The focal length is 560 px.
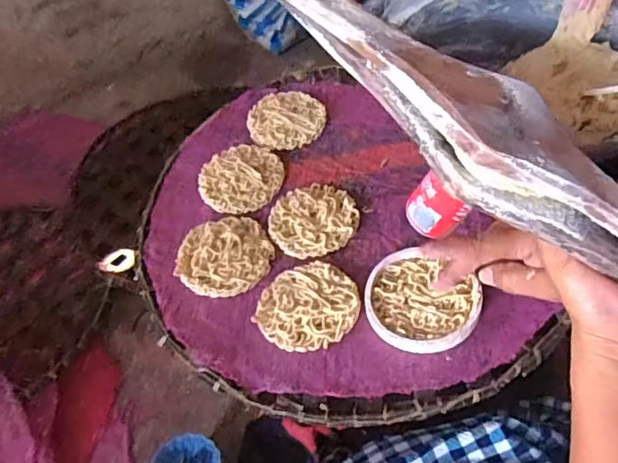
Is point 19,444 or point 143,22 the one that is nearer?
point 19,444

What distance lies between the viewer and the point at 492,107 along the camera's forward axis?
10.73 inches

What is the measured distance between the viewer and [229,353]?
41.6 centimetres

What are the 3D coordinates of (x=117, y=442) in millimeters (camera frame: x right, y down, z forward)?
(-200, 222, 617)

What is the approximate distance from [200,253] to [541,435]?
310 mm

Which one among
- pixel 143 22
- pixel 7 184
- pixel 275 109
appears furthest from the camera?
pixel 143 22

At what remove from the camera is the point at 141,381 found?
65.9cm

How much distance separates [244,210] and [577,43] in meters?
0.564

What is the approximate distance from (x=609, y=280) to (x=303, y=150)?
0.331m

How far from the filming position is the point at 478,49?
0.897 m

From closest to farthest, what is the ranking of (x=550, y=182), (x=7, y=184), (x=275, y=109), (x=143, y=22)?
(x=550, y=182), (x=275, y=109), (x=7, y=184), (x=143, y=22)

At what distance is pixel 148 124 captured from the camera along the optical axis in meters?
0.904

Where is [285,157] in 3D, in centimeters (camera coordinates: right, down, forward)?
(-2.1, -7.1, 53.9)

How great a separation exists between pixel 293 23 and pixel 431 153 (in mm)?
798

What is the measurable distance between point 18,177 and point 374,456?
0.718m

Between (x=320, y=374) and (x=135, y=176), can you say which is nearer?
(x=320, y=374)

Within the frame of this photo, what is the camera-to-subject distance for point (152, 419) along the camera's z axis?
0.627m

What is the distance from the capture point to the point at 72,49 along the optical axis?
96.1 cm

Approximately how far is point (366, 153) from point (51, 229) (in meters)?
0.498

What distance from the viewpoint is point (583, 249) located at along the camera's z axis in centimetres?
27.7

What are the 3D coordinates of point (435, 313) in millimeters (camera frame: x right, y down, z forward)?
(94, 61, 408)

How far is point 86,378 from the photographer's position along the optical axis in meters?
0.664

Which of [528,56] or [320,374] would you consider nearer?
[320,374]
